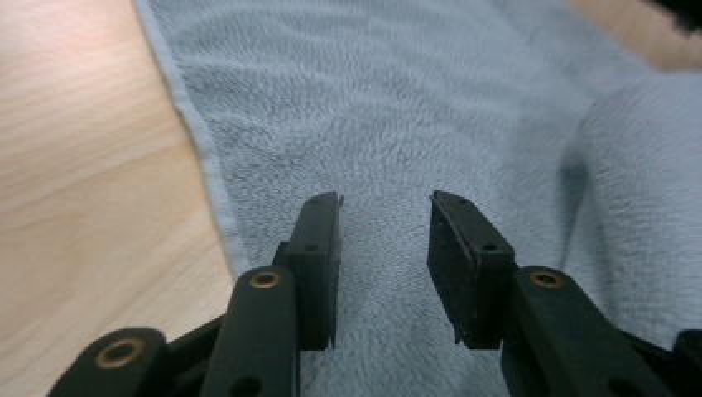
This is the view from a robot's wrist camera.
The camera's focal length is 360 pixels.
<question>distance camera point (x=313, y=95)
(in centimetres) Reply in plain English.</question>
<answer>The estimated depth of point (x=313, y=95) from the camera is 17.0cm.</answer>
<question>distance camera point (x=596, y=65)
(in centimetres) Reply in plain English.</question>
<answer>The estimated depth of point (x=596, y=65) from the camera is 29.0cm.</answer>
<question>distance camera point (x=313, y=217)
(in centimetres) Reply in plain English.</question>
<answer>The estimated depth of point (x=313, y=217) from the camera is 8.9cm.</answer>
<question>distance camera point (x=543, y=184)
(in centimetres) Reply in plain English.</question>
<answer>The estimated depth of point (x=543, y=184) from the camera is 18.9cm.</answer>
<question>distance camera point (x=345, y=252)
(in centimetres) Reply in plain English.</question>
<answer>The estimated depth of point (x=345, y=252) from the camera is 11.6cm.</answer>
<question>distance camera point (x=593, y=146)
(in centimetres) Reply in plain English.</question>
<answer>The estimated depth of point (x=593, y=146) from the camera is 17.6cm.</answer>
